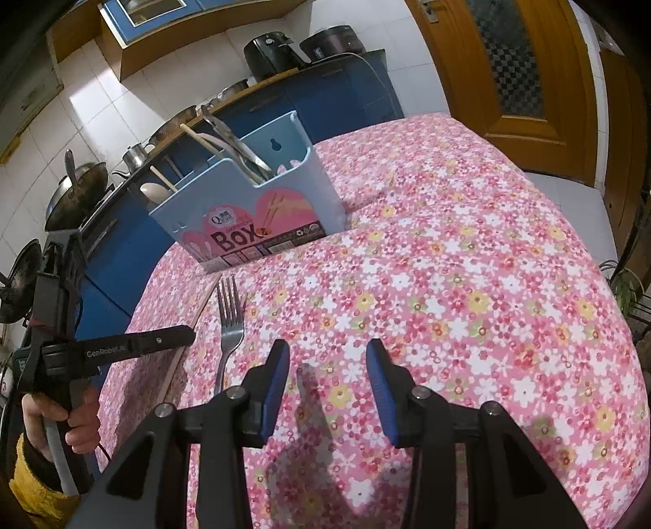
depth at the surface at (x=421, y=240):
166 millimeters
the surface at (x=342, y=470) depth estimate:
94 millimeters
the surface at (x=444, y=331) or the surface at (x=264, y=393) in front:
the surface at (x=264, y=393)
